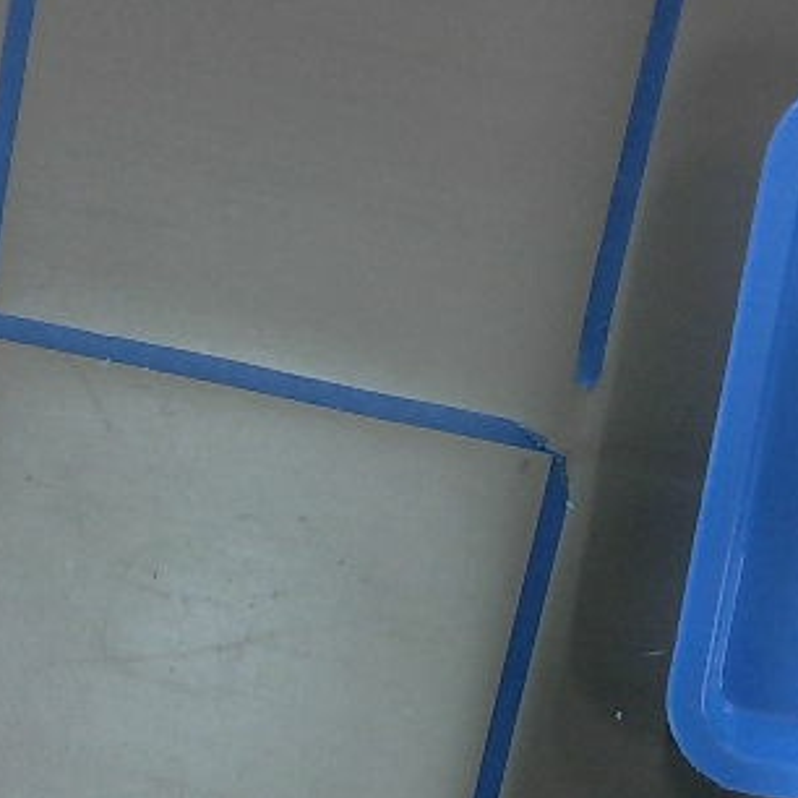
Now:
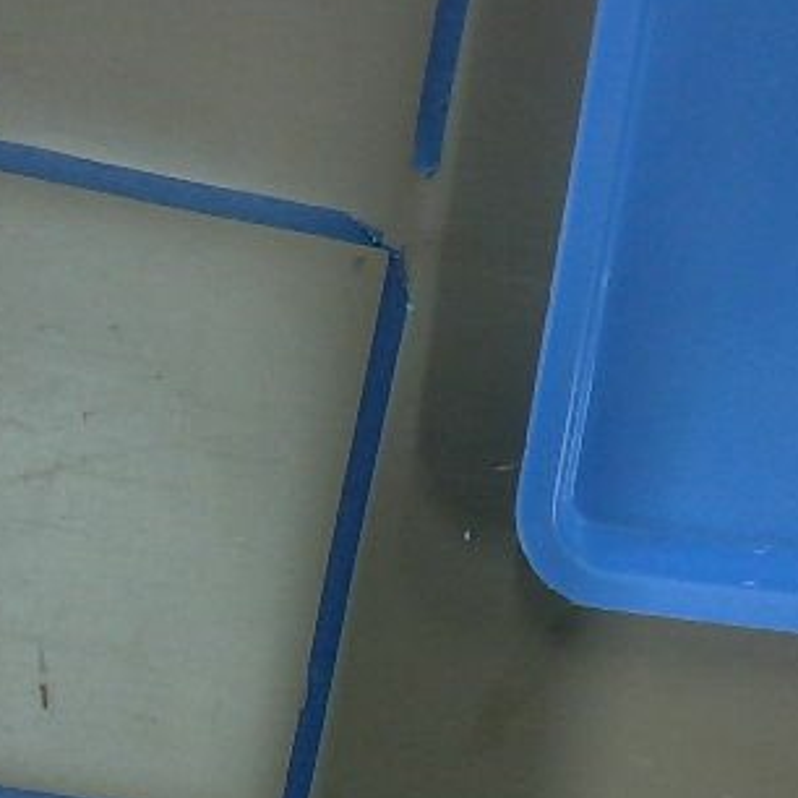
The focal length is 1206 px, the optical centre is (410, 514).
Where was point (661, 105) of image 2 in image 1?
out of view
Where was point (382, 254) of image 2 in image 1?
[545, 457]
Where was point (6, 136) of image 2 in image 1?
[220, 354]
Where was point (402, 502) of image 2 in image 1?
[559, 682]
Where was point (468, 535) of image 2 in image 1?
[619, 716]
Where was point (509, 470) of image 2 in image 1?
[660, 657]
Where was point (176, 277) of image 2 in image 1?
[360, 476]
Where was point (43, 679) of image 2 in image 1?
out of view
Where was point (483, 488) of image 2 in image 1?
[635, 673]
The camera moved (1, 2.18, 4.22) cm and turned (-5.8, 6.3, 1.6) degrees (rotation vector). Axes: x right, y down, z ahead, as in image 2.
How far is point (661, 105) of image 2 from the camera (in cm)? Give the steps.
Same point in image 1: out of view, so can't triangulate
Depth: about 42.1 cm
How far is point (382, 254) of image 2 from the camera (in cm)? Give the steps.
Same point in image 1: (545, 457)
Lens distortion: small
With the camera's turn undone = (545, 457) rotated by (5.8, -6.3, -1.6) degrees = (409, 332)
Shift in y = 332 - 254 = 78 px
Pixels from centre = 332 - 514 = -182 px
Depth = (focal length * move down - pixels from centre * move ahead) / shift = (1206 * 2.18 - (-182) * 4.22) / 78 = (2629.08 - (-768.04)) / 78 = 3397.12 / 78 = 43.6 cm
